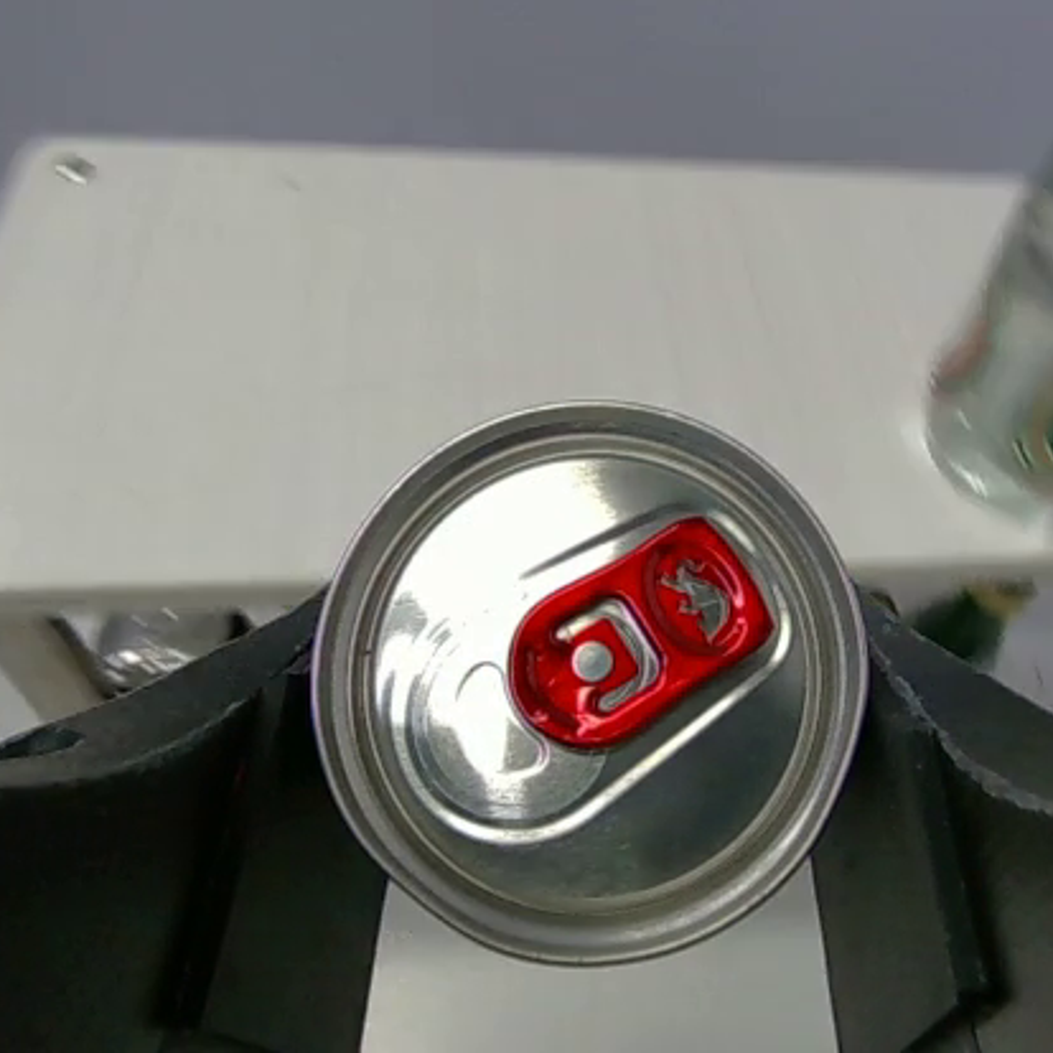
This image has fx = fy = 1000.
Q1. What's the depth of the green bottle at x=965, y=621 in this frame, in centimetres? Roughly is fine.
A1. 46

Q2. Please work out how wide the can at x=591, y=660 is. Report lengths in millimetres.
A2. 50

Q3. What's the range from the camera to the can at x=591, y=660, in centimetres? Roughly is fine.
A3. 9

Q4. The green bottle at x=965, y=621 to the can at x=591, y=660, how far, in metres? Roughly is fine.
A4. 0.40

